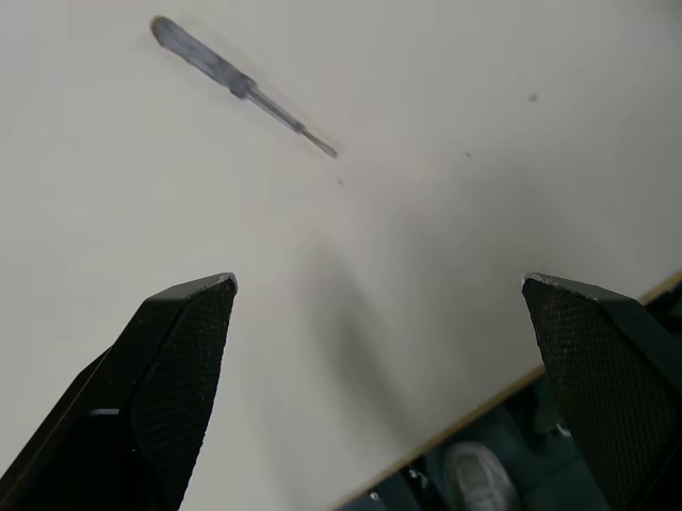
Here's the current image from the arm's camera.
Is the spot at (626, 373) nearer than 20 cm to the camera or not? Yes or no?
Yes.
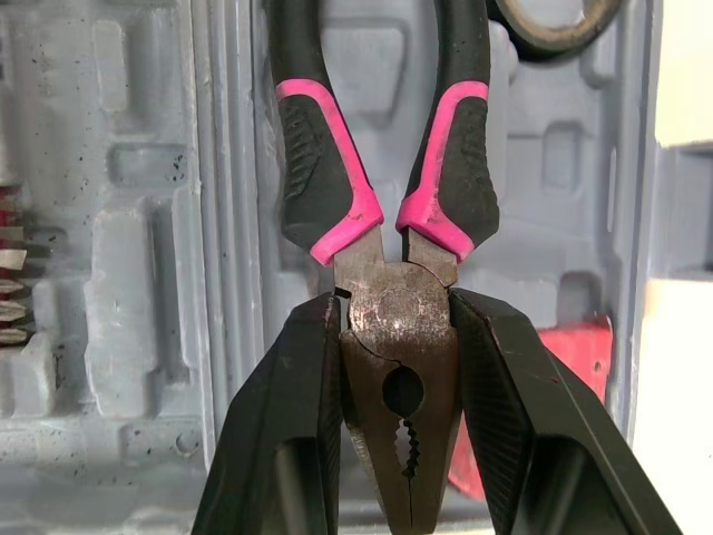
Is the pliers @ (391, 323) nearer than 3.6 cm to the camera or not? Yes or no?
No.
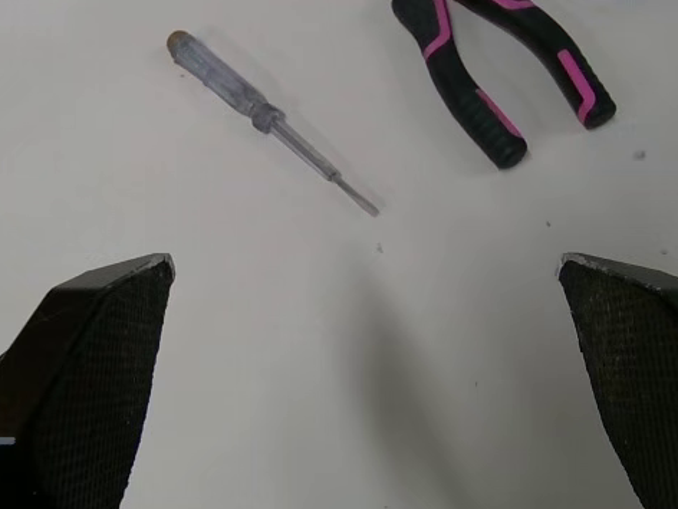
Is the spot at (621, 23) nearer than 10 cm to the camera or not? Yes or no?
No.
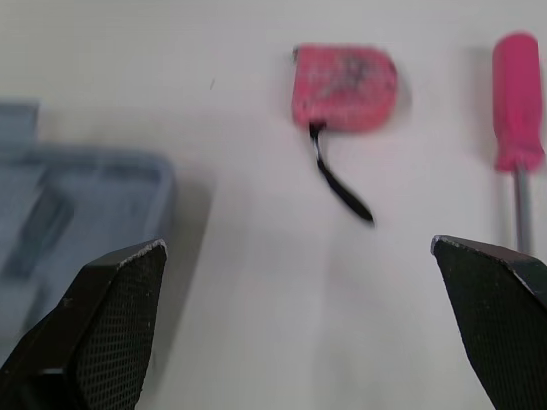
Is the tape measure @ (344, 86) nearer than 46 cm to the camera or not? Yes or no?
Yes.
